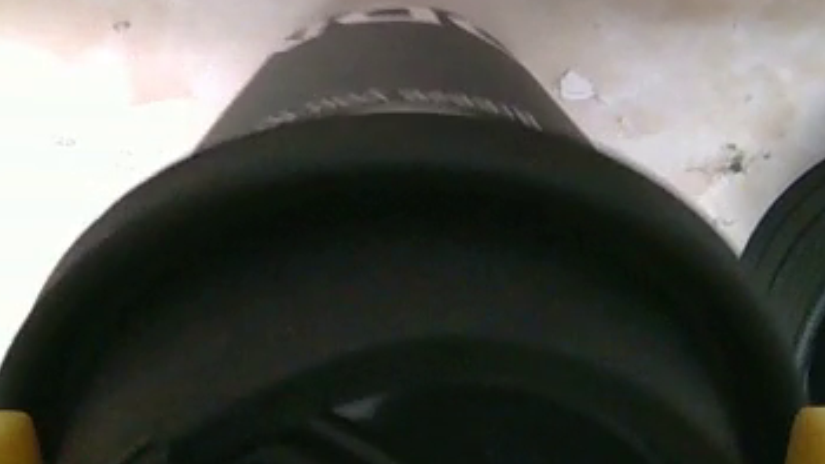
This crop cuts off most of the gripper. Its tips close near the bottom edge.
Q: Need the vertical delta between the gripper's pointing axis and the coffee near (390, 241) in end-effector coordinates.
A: In end-effector coordinates, the vertical delta from the gripper's pointing axis to the coffee near (390, 241) is 2.5cm up.
